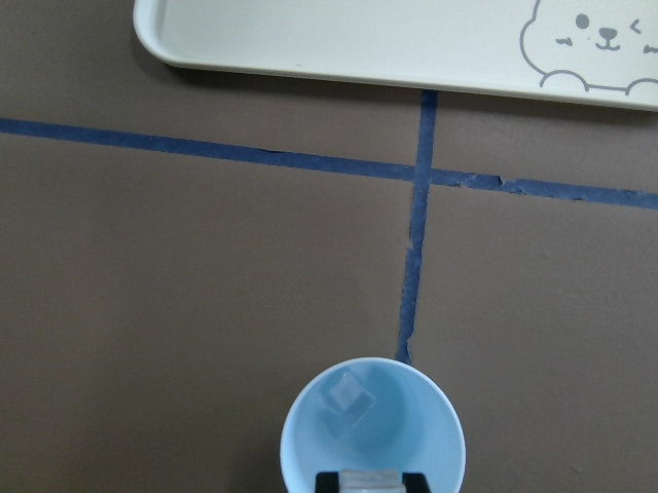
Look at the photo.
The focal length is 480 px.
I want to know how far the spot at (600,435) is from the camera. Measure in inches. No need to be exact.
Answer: 11
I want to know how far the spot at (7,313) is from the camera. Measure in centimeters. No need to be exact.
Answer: 29
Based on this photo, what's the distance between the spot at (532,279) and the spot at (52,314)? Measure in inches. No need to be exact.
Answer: 11
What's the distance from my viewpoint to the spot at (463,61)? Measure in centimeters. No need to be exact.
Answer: 30
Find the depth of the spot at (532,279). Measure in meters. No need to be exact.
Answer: 0.29
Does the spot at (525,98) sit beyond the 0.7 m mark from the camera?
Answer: no
